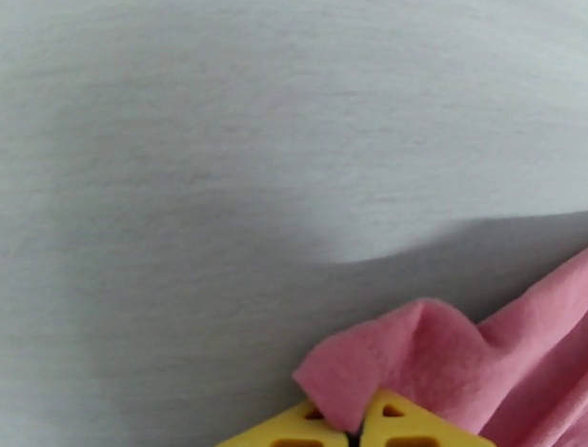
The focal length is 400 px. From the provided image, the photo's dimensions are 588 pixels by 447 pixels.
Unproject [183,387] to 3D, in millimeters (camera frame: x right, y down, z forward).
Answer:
(-25, 35, 79)

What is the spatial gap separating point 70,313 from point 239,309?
1.43 inches

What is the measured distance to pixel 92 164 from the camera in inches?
2.64

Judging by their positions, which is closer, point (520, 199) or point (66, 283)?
point (66, 283)

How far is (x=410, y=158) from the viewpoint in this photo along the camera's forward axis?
3.29 inches

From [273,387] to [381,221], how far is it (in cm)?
4.4

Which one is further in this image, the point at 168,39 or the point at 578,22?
the point at 578,22

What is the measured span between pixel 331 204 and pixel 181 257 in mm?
32

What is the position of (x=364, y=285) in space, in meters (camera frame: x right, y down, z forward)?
(0.015, 0.013, 0.086)

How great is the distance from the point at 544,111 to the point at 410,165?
49 mm

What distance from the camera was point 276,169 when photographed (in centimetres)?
7.7

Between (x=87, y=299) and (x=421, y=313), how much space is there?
0.074 metres

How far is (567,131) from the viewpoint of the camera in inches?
3.79

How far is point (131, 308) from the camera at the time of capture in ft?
0.241

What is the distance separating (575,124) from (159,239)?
4.66 inches

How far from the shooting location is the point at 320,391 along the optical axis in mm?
76

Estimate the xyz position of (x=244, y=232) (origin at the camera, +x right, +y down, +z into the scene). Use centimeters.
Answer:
(-1.0, 0.2, 7.7)

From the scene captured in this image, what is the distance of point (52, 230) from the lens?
0.067 meters

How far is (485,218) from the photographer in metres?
0.092

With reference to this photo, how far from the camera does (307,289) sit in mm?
83
